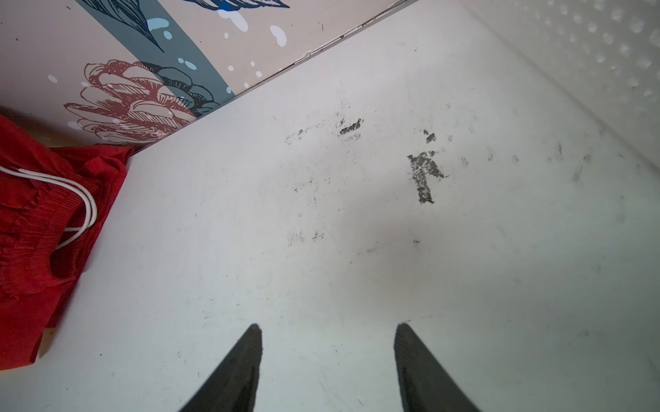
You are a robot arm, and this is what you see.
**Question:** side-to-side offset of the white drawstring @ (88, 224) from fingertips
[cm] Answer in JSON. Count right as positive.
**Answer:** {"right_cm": -36}

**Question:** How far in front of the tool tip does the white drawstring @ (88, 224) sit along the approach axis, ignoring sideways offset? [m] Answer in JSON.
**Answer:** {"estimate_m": 0.24}

